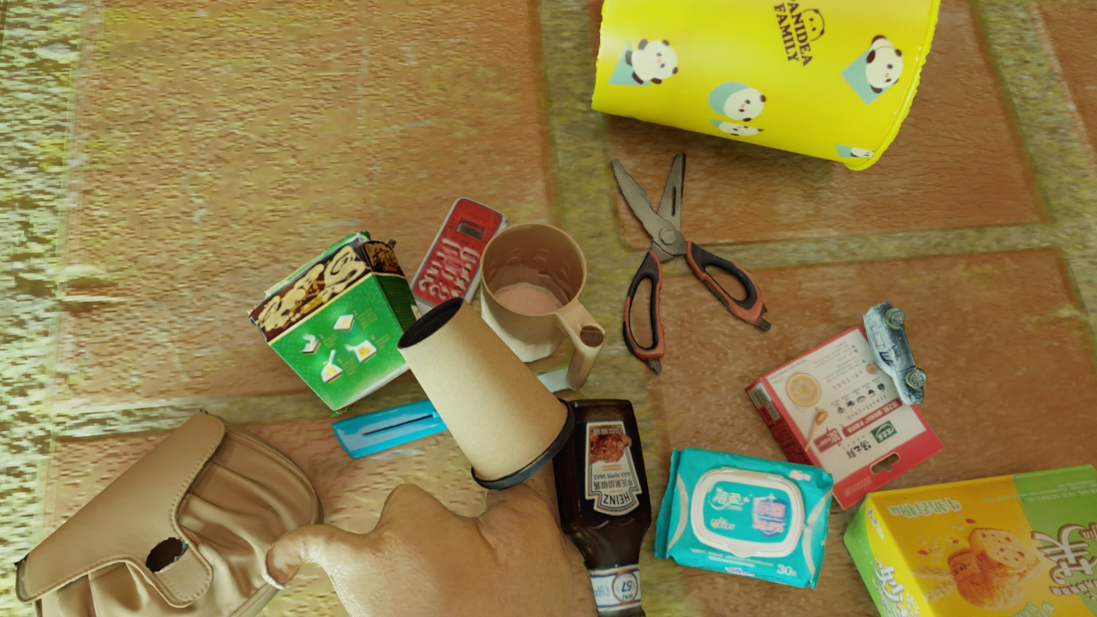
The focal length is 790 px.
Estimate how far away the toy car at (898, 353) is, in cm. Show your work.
Opposite edges: (877, 304), (913, 404)
Physical size across the view ≈ 9.0 cm
Size in pixels = √((913 - 877)² + (404 - 304)²) = 106 px
Distance from the camera = focal length × physical size / size in pixels = 790 × 9.0 / 106 = 67.1 cm
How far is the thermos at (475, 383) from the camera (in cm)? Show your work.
Opposite edges: (409, 328), (543, 466)
Physical size across the view ≈ 14.5 cm
Size in pixels = √((543 - 409)² + (466 - 328)²) = 192 px
Distance from the camera = focal length × physical size / size in pixels = 790 × 14.5 / 192 = 59.7 cm
